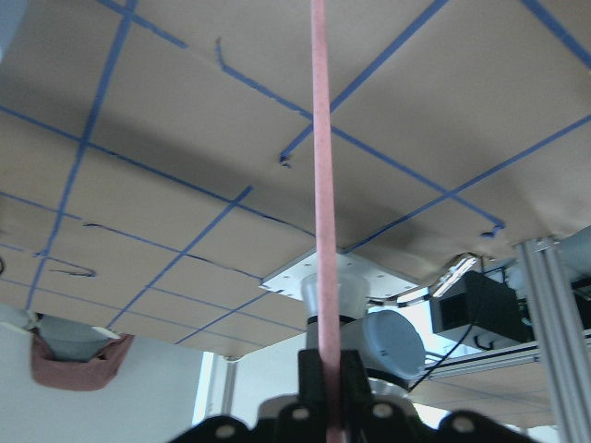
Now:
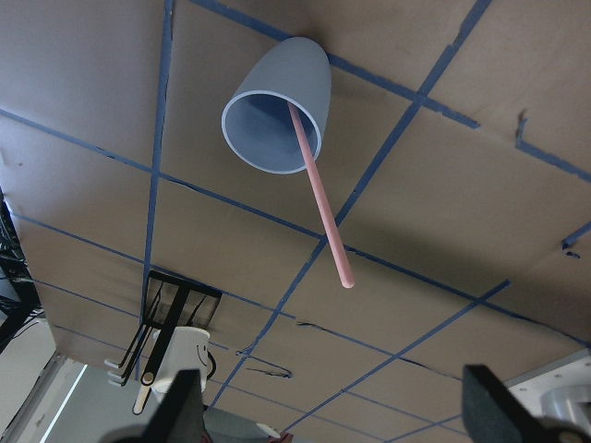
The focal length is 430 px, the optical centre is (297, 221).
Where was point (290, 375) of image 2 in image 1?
[93, 274]
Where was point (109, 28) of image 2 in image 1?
out of view
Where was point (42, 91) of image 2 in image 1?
out of view
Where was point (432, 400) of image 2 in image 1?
[224, 290]
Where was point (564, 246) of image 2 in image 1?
[282, 159]
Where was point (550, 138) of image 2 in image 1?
[246, 64]
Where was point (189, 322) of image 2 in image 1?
out of view
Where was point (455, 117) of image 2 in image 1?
[165, 36]
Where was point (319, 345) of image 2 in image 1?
[111, 245]
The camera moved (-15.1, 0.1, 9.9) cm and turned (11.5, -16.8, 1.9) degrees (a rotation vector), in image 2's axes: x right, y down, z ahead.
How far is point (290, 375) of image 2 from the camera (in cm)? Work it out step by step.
In image 1: (93, 274)
Lens distortion: small
Corrected for the turn = (93, 274) rotated by (-11.5, 16.8, -1.9) degrees = (230, 361)
Parallax in x = 230 - 290 = -60 px
Pixels from centre = 230 - 297 = -67 px
Depth = (focal length · move right - pixels from centre · move ahead) / parallax = (430 · (-15.1) - (-67) · 9.9) / (-60) = (-6493 - (-663.3)) / (-60) = -5829.7 / (-60) = 97.2 cm
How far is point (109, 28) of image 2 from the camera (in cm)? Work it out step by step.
In image 1: out of view, so can't triangulate
Depth ≈ 40.9 cm
